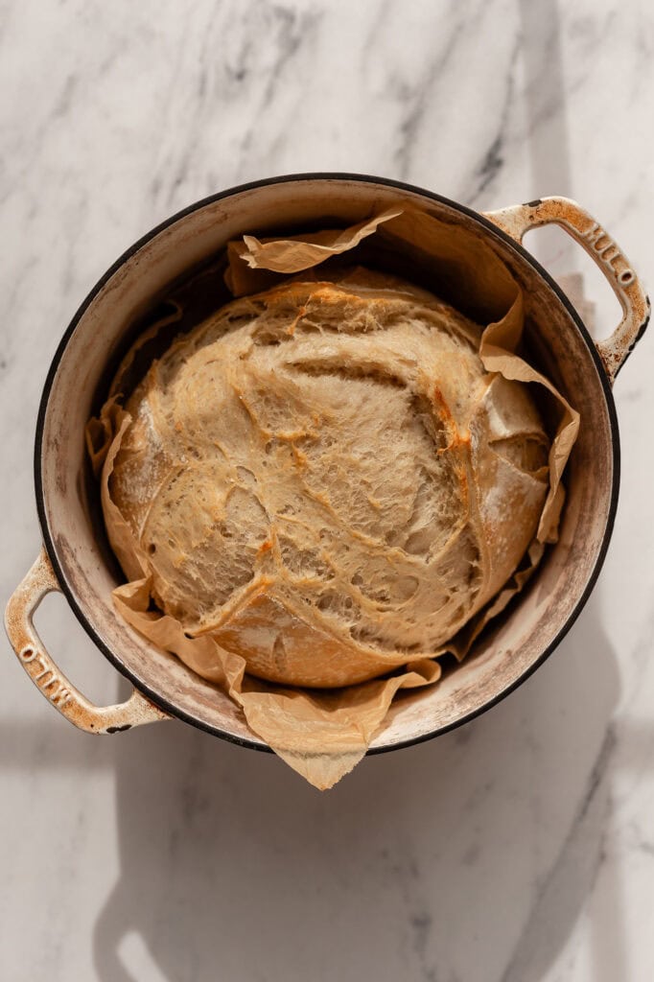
Of the spot at (186, 802) and the golden brown crust, the one sitting further away is the spot at (186, 802).
In camera coordinates, the pot handle located at (603, 260) has a depth of 69.7 centimeters.
The dark rim of pot located at (239, 191) lies at roughly 69.8 centimeters from the camera.
